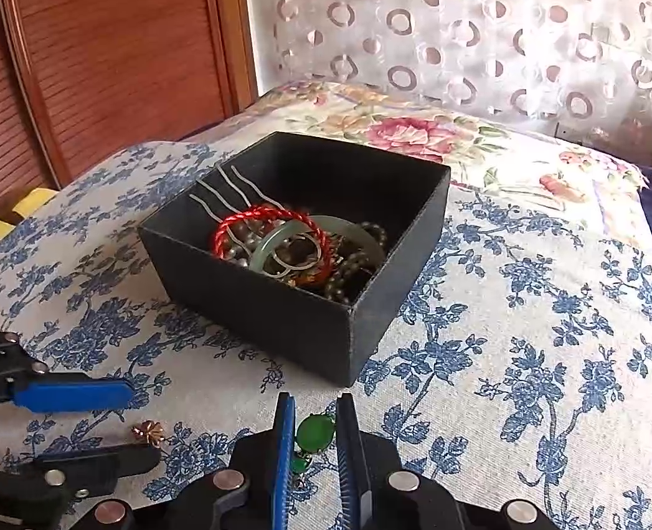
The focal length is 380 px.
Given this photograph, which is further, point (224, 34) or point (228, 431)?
point (224, 34)

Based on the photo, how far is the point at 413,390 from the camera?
170 mm

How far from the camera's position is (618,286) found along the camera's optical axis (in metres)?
0.213

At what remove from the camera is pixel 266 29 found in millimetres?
1965

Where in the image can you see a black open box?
(255,291)

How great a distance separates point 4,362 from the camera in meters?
0.124

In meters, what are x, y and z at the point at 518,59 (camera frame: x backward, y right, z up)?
(-1.528, 0.941, 1.043)

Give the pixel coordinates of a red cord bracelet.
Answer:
(268, 214)

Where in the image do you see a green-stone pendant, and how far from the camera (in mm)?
(316, 432), 119 mm

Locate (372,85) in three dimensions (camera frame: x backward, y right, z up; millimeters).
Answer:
(-1970, 258, 1010)

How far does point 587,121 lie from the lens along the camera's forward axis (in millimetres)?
1523

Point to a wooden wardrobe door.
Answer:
[37,48]

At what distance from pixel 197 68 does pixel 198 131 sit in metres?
0.220

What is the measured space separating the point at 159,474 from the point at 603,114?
2.158 m

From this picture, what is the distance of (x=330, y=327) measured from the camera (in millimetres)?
146

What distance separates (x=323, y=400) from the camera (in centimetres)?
16.9

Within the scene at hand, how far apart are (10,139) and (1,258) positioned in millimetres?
612

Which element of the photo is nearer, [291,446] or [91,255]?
[291,446]

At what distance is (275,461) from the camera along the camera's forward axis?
0.082m

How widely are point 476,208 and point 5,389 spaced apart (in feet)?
1.045

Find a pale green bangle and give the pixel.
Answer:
(292, 247)
